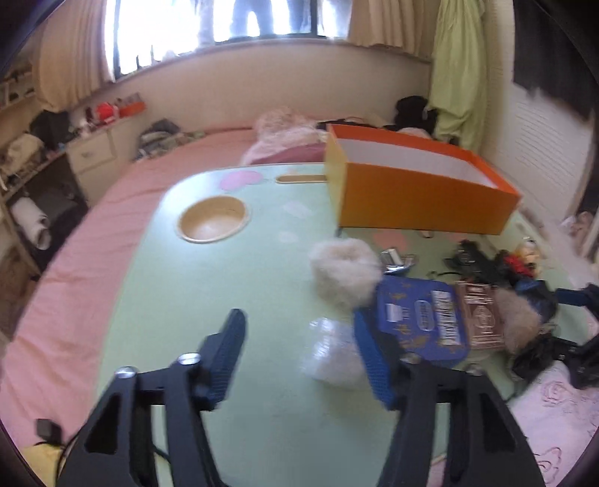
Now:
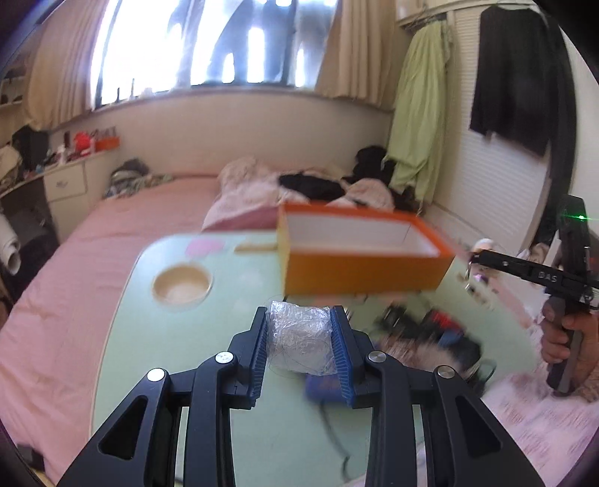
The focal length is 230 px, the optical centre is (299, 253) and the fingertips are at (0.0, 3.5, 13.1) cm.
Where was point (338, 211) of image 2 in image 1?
[393, 139]
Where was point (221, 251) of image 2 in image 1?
[261, 181]
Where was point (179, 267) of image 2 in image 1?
[212, 199]
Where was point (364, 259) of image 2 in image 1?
[434, 181]
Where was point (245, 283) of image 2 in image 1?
[289, 213]
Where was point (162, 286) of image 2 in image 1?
[190, 222]
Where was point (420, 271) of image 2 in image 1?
[487, 208]
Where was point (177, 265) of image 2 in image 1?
[209, 198]
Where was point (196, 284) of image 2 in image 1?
[231, 216]
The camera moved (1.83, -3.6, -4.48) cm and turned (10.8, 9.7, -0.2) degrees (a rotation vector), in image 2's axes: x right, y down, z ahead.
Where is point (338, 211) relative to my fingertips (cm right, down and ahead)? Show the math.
In image 1: (393, 139)
Lens distortion: too large to triangulate
Depth by eye: about 35.7 cm
Right of the camera: about 6.2 cm
Down from the camera: about -6.6 cm
Offset = (right, down, depth) - fingertips = (6.2, -6.6, 35.7) - (0.0, 3.5, 13.1) = (6.2, -10.1, 22.6) cm
Between the fingers? no
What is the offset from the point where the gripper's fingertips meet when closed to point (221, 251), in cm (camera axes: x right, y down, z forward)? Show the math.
In image 1: (261, 181)
Lens distortion: too large to triangulate
Depth by eye: about 33.5 cm
Right of the camera: about -11.8 cm
Down from the camera: about -0.3 cm
Offset = (right, down, depth) - fingertips = (-11.8, -0.3, 33.5) - (0.0, 3.5, 13.1) = (-11.8, -3.8, 20.4) cm
Between the fingers? no
